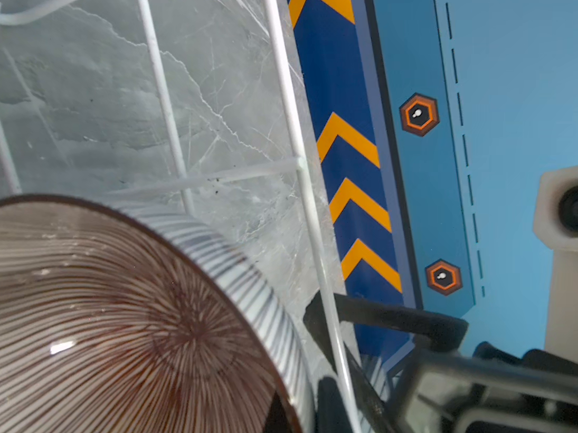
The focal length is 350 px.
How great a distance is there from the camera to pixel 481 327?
0.46m

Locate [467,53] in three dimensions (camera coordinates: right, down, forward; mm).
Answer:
(193, -166, 364)

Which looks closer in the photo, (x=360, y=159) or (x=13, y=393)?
(x=13, y=393)

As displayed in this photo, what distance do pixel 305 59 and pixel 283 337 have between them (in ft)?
1.40

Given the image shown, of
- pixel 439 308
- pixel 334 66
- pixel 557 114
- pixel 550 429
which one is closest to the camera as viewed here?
pixel 550 429

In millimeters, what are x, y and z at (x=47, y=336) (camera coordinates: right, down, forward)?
(-77, 36, 121)

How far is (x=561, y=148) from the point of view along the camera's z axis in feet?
1.17

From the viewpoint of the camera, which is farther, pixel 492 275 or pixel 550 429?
pixel 492 275

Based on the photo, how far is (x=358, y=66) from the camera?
420mm

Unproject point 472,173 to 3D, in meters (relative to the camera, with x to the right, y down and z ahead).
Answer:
(0.214, -0.048, 0.401)

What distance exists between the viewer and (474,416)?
0.07 metres

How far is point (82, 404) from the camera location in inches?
5.07

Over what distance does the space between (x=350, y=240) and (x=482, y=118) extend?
22.2 centimetres

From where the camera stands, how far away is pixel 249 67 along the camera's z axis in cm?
29.8

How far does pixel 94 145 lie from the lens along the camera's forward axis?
0.18 m

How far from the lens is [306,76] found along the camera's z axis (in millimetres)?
454

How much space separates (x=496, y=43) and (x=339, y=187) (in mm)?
238

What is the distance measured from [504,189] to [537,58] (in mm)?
132

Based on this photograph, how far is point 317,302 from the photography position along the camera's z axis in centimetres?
15.4

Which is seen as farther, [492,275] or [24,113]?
[492,275]

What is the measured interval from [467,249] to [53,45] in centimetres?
43.8

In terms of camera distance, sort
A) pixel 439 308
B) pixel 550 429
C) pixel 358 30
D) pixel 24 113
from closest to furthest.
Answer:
1. pixel 550 429
2. pixel 24 113
3. pixel 358 30
4. pixel 439 308
